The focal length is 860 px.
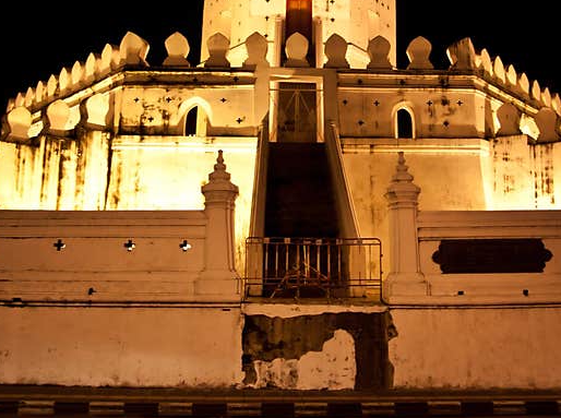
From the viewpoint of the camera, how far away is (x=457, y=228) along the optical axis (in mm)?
11221

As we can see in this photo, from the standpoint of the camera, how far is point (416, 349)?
10.8 m

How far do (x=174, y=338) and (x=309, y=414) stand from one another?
7.69 ft

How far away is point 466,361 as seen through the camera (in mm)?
10780

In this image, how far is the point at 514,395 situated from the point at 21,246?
257 inches

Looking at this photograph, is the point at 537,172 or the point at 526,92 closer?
the point at 537,172

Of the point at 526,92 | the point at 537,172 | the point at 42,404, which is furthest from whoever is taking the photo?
the point at 526,92

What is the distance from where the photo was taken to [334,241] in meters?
11.8

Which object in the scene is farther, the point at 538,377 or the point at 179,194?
the point at 179,194

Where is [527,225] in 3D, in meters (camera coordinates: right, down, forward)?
(3.25, 0.22, 11.19)

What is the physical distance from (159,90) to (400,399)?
11089mm

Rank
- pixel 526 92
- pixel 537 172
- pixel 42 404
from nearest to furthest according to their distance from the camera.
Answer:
pixel 42 404 → pixel 537 172 → pixel 526 92

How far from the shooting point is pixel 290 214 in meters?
14.7

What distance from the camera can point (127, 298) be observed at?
11.1 m

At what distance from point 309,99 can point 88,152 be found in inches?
209

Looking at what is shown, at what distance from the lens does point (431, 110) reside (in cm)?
1930

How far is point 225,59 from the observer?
19489mm

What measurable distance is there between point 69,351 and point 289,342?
9.13 ft

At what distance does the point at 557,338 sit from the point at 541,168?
7887mm

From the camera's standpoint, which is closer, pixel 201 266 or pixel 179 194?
pixel 201 266

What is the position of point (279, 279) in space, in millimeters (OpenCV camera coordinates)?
(-5, 947, 11585)

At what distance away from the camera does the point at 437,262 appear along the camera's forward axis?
11.1 meters

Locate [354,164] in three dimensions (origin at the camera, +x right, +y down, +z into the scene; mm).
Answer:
(1626, -988, 18823)
